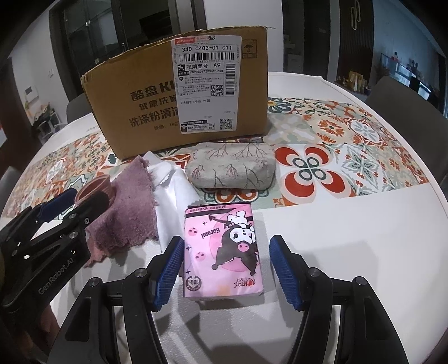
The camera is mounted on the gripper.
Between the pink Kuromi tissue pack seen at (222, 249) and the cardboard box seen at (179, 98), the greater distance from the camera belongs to the cardboard box.
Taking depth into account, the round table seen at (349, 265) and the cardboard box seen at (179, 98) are 245 mm apart.
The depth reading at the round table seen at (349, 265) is 111 mm.
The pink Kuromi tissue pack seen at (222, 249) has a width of 49 mm.
